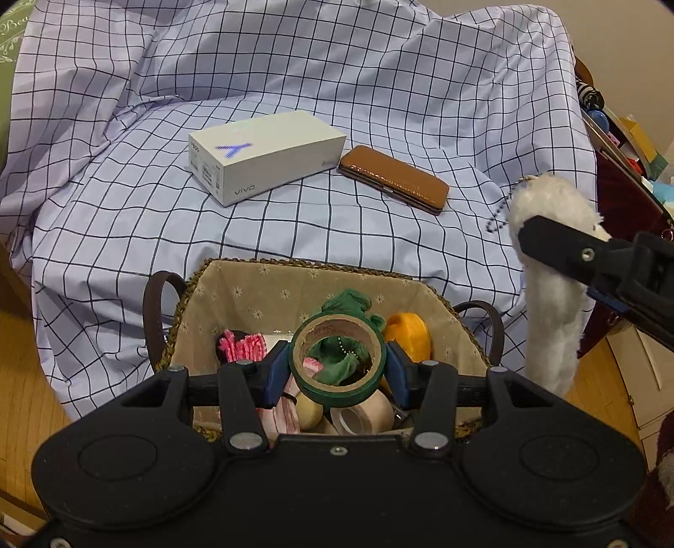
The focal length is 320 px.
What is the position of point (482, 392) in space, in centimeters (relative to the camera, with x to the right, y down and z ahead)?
(4.5, 3.7, 8.8)

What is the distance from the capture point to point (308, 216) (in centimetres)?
32.3

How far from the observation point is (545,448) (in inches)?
1.91

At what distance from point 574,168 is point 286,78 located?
0.512 m

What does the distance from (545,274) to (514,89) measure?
0.570m

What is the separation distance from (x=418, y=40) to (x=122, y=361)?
651 mm

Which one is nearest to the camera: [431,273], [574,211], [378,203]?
[574,211]

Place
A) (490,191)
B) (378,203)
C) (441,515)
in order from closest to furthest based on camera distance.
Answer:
(441,515)
(378,203)
(490,191)

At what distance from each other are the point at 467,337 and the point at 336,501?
24.2 centimetres

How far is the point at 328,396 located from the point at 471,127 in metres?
0.576

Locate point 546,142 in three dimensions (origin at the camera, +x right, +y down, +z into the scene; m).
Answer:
(0.312, -0.202, 0.371)

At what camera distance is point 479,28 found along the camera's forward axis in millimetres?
398

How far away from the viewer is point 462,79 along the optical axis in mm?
475

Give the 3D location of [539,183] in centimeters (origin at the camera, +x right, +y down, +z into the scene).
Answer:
(9.0, -4.1, 11.6)

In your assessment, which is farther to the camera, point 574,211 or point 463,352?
point 463,352

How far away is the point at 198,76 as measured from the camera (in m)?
0.432

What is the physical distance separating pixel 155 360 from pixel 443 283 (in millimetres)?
288

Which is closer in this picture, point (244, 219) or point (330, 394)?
point (330, 394)

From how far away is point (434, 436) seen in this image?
60 mm

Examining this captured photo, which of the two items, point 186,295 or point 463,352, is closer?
point 186,295

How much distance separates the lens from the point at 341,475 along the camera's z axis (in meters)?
0.051

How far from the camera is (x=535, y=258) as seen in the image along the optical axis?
0.105 meters

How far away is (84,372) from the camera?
28.4 cm
